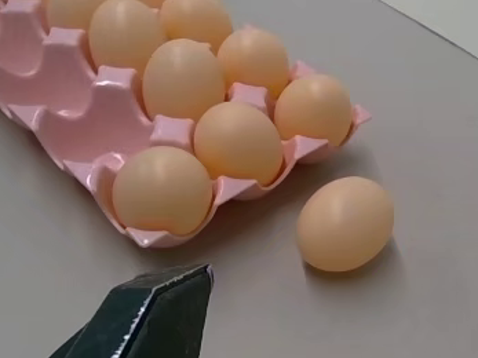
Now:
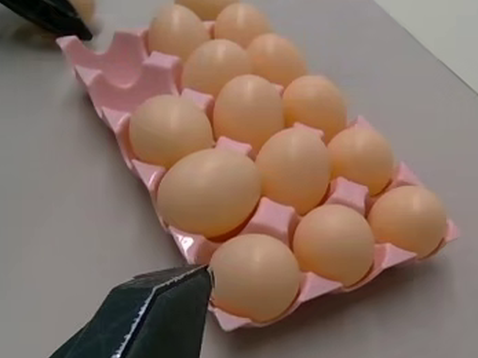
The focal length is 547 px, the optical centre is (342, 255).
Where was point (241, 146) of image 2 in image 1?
[125, 72]
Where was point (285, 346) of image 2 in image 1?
[215, 256]
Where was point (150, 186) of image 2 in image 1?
[35, 127]
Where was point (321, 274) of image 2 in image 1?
[233, 176]
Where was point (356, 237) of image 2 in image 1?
[261, 136]
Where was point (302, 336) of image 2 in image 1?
[230, 244]
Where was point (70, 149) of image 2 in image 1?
out of view
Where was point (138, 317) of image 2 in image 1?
on the gripper
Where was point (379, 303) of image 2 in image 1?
[302, 198]
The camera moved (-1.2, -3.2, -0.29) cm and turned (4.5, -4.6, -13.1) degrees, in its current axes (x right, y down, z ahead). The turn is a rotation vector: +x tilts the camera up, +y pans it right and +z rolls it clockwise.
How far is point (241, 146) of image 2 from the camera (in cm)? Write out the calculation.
In image 1: (125, 72)
Lens distortion: small
Corrected for the turn = (125, 72) rotated by (-4.5, 4.6, 13.1) degrees = (218, 85)
Parallax in y = 85 − 146 = -61 px
Pixels from centre = 85 − 255 = -170 px
Depth = (focal length × move down − pixels from centre × move ahead) ÷ parallax = (547 × (-3.2) − (-170) × (-0.29)) ÷ (-61) = (-1750.4 − 49.3) ÷ (-61) = -1799.7 ÷ (-61) = 29.5 cm
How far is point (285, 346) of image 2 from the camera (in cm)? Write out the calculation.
In image 1: (215, 256)
Lens distortion: small
Corrected for the turn = (215, 256) rotated by (-4.5, 4.6, 13.1) degrees = (258, 275)
Parallax in y = 275 − 346 = -71 px
Pixels from centre = 275 − 255 = 20 px
Depth = (focal length × move down − pixels from centre × move ahead) ÷ parallax = (547 × (-3.2) − 20 × (-0.29)) ÷ (-71) = (-1750.4 − (-5.8)) ÷ (-71) = -1744.6 ÷ (-71) = 24.6 cm
